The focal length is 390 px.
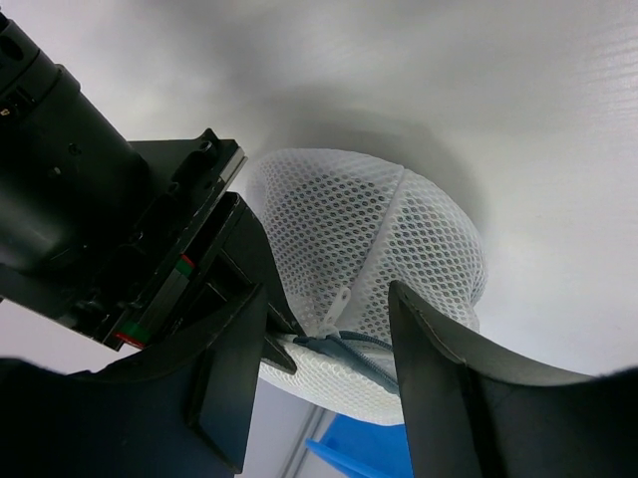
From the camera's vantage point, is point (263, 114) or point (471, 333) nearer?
point (471, 333)

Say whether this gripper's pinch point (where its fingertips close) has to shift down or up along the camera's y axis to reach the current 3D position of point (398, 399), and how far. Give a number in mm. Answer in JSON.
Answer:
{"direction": "down", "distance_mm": 55}

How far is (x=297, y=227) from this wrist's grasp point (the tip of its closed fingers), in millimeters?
61

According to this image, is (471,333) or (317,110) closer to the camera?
(471,333)

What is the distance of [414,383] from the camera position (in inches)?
4.09

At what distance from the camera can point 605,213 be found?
191 millimetres

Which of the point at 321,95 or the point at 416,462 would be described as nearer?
the point at 416,462

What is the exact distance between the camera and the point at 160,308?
11.6 centimetres

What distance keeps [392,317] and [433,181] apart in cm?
11.3

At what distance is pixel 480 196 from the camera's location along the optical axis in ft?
0.719

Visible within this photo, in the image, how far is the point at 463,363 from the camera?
0.071m

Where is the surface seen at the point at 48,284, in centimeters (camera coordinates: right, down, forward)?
(-8.5, 1.4, 11.9)

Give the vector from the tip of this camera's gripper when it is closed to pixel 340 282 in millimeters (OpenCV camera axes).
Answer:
(7, 2, 42)

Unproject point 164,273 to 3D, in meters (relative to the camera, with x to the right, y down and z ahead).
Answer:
(-0.047, 0.010, 0.116)

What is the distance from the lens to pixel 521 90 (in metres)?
0.163

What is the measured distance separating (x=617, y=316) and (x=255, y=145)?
0.263 metres

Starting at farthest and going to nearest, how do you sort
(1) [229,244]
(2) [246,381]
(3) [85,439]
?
(1) [229,244] > (2) [246,381] > (3) [85,439]

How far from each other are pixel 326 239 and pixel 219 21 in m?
0.129

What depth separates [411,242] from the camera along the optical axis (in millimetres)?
195

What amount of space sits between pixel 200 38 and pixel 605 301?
0.949ft

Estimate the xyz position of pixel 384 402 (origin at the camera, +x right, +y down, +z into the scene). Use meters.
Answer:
(0.029, 0.078, 0.185)

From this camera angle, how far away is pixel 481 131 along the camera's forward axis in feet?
0.614

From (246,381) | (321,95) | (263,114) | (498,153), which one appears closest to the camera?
(246,381)

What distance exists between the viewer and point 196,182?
0.134 meters

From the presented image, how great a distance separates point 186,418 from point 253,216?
0.287 ft

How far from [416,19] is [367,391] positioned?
0.539 ft

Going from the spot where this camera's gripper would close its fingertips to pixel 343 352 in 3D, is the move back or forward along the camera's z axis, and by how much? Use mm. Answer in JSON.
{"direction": "forward", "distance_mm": 24}
